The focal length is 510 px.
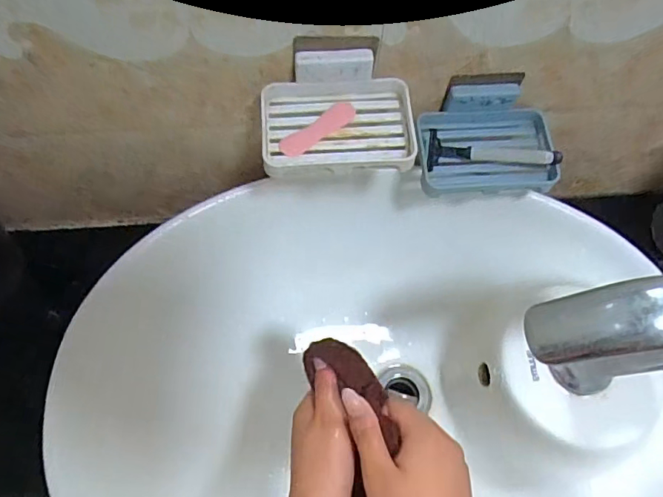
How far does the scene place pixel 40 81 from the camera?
0.43m

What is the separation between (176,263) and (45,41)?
0.709ft

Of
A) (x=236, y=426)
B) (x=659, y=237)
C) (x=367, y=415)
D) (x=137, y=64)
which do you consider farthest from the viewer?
(x=659, y=237)

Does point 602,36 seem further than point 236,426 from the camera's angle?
No

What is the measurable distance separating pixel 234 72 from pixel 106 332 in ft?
0.84

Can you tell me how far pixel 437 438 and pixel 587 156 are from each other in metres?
0.43

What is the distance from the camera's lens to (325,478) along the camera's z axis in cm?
32.0

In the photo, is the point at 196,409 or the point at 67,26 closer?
the point at 67,26

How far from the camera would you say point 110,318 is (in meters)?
0.46

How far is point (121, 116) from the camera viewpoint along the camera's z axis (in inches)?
18.85

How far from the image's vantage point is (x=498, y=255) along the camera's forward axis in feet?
1.83

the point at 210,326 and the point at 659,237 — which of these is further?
the point at 659,237

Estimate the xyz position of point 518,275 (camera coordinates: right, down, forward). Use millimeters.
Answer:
(200, 29, 549)

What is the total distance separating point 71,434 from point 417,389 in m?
0.35

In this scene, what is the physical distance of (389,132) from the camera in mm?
440

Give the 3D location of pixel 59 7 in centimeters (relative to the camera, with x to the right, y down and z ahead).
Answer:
(-19.4, -17.2, 36.7)

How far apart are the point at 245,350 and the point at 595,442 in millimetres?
346

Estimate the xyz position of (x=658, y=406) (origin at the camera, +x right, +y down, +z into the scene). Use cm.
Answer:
(28.6, 13.8, 45.0)

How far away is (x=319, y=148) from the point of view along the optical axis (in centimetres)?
43.4

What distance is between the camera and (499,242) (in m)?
0.55

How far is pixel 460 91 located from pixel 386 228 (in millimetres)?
167

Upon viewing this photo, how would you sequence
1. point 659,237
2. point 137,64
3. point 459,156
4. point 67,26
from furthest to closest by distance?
point 659,237
point 459,156
point 137,64
point 67,26

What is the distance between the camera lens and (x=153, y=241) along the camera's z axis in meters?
0.48
